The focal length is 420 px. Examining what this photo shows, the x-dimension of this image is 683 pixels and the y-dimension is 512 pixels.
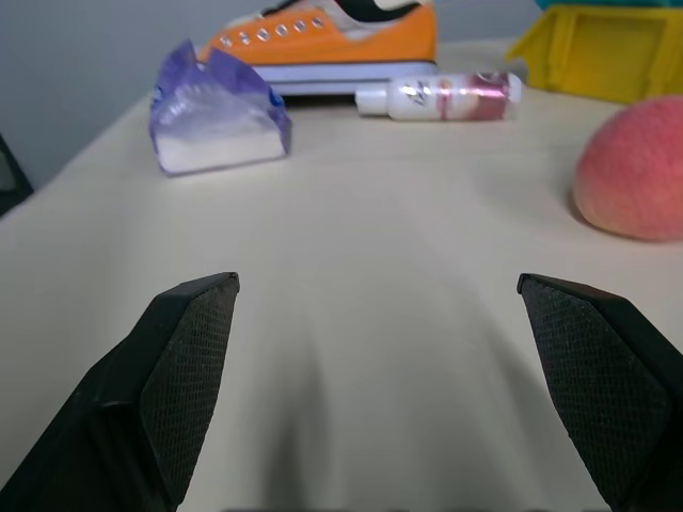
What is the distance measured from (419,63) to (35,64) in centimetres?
85.5

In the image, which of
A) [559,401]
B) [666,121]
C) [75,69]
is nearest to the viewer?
[559,401]

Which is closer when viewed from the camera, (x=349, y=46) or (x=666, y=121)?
(x=666, y=121)

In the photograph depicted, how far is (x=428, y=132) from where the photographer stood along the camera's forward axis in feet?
1.193

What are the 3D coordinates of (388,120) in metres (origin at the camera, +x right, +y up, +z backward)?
(0.046, 0.129, -0.392)

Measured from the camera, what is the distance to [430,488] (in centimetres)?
12.3

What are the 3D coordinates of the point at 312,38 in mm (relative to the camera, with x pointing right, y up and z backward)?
(-27, 210, -398)

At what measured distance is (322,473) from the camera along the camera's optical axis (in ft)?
0.428

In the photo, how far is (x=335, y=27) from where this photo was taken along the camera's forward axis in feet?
1.344

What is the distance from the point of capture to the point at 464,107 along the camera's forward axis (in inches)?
14.20

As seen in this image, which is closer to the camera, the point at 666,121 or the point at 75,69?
the point at 666,121

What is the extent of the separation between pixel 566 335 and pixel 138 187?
31.5cm

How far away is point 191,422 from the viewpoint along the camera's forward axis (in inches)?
2.87

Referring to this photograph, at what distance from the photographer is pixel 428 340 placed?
0.169m

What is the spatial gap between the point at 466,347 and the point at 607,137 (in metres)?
0.134

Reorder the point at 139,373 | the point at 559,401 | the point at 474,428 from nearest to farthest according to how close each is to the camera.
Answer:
1. the point at 139,373
2. the point at 559,401
3. the point at 474,428

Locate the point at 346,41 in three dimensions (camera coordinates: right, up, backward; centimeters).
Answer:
(0.6, 20.8, -39.8)

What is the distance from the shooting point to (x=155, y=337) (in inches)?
2.64

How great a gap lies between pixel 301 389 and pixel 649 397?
0.116 m

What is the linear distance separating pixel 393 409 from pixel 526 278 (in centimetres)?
7.1

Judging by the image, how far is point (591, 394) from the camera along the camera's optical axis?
74mm

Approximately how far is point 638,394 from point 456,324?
112 millimetres

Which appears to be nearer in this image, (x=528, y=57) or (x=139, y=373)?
(x=139, y=373)
